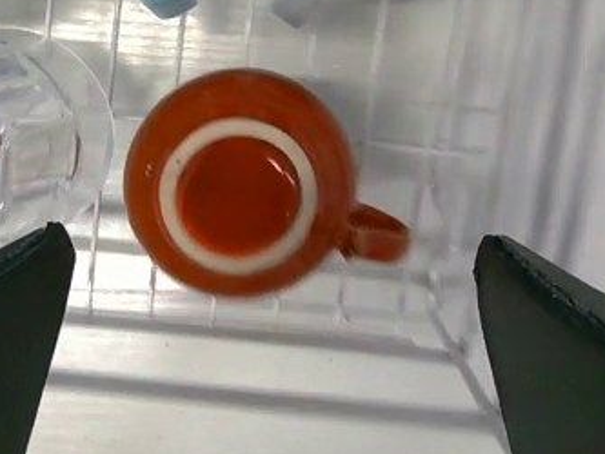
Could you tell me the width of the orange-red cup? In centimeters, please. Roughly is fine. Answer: 8 centimetres wide.
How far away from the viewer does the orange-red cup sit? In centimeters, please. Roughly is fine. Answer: The depth is 23 centimetres.
